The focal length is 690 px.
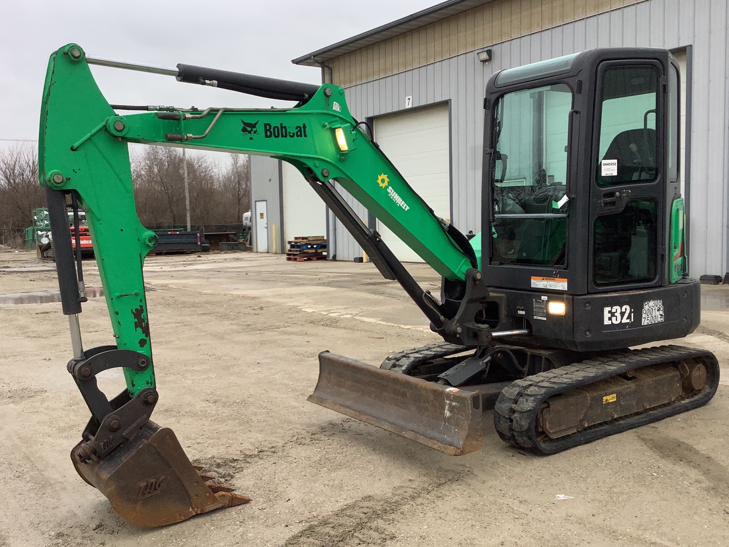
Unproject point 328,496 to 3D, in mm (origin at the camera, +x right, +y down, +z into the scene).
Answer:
(-217, 1359, 4170)

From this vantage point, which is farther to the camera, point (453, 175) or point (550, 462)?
point (453, 175)

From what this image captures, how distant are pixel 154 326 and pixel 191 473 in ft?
25.2

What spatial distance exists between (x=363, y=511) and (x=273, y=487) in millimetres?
705

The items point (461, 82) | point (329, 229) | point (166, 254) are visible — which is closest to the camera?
point (461, 82)

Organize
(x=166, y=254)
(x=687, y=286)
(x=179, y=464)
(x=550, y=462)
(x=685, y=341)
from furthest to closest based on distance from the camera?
1. (x=166, y=254)
2. (x=685, y=341)
3. (x=687, y=286)
4. (x=550, y=462)
5. (x=179, y=464)

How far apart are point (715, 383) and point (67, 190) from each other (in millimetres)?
5354

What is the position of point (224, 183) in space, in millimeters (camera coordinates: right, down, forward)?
(-13954, -8936, 68715)

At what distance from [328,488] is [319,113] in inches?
95.7

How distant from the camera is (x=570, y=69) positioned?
4964 millimetres

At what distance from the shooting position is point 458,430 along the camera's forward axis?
4.33 meters

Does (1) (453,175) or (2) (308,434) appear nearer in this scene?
(2) (308,434)

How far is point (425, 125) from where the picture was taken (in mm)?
22398

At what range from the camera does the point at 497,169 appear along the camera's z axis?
217 inches

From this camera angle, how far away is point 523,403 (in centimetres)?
460

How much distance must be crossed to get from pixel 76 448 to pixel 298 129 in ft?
7.74

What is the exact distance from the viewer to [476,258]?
554 cm

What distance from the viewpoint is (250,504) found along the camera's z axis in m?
4.09

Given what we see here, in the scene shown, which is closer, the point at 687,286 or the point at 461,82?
the point at 687,286

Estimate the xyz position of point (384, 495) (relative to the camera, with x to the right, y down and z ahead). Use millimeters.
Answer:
(123, 1353, 4181)

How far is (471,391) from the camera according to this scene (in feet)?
15.5

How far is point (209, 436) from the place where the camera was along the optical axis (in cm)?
547

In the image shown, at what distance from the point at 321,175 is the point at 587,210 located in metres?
1.91
